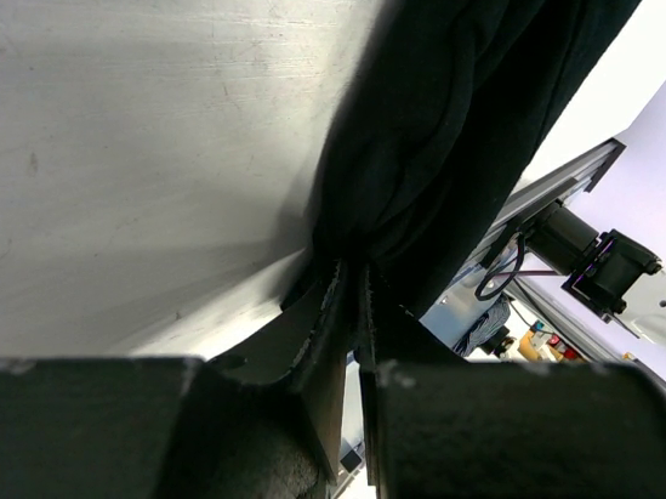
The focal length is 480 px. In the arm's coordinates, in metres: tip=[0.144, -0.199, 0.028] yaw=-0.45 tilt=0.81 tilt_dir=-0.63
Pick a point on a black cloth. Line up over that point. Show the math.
Black cloth: at (516, 4)
Where the gripper would land: (337, 250)
Error right in the picture ≈ 0.064 m
Error up in the picture ≈ 0.059 m
Picture right, in the arm's axes = (cos(yaw), sin(yaw)) = (cos(-0.45), sin(-0.45)) = (0.900, -0.435)
Picture up, in the arm's axes = (-sin(yaw), cos(yaw)) = (0.435, 0.900)
Move = error right × picture right + error up × picture up = 0.064 × (0.900, -0.435) + 0.059 × (0.435, 0.900) = (0.083, 0.025) m
Target = tip + move = (0.144, -0.199) + (0.083, 0.025) = (0.227, -0.174) m
Length of the move = √(0.083² + 0.025²) = 0.087 m
Lined up already (within 0.02 m)? 0.087 ≥ 0.02, so no
